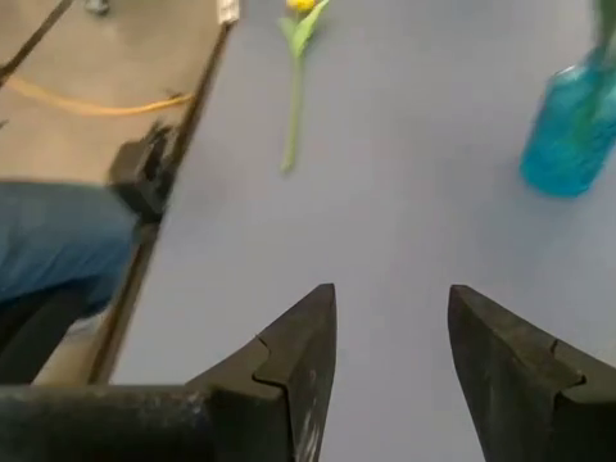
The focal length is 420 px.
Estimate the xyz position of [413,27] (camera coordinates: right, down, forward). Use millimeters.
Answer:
(131, -252, 502)

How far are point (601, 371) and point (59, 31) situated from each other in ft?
9.02

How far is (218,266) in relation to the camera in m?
0.33

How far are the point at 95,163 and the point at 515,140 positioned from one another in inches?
62.33

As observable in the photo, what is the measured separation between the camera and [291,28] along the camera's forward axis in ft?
1.71

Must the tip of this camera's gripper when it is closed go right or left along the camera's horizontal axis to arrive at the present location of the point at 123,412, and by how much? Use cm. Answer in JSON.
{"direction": "left", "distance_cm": 3.8}

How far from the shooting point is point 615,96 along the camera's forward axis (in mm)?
264

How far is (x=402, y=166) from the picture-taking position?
0.37 m

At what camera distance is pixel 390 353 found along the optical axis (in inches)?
10.80

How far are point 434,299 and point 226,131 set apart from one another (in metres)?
0.27

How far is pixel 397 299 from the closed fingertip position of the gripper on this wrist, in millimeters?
196

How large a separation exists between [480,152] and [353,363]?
0.23 metres

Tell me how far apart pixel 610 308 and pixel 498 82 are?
26.4 cm

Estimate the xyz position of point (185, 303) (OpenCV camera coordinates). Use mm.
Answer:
(-89, 53, 317)

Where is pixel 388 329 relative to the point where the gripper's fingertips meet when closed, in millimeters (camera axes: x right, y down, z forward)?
(33, 49, 177)

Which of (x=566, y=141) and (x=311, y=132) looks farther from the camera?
(x=311, y=132)

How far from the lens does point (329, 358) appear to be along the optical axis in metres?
0.09

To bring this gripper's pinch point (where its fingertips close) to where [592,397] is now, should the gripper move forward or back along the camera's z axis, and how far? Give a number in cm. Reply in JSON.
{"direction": "back", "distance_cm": 5.6}

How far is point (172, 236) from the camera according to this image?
35.6cm

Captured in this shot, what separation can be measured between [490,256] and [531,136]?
108 mm

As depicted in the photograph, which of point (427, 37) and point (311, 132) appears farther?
point (427, 37)

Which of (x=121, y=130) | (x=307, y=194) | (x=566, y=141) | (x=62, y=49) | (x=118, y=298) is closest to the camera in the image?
(x=566, y=141)

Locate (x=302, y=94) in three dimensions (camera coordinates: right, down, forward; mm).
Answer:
(-5, -147, 452)

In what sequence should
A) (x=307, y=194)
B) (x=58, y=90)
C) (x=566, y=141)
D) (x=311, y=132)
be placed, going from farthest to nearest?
(x=58, y=90)
(x=311, y=132)
(x=307, y=194)
(x=566, y=141)

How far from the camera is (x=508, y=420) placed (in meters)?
0.07

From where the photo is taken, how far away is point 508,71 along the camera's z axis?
1.420 feet

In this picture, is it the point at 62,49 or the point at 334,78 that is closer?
the point at 334,78
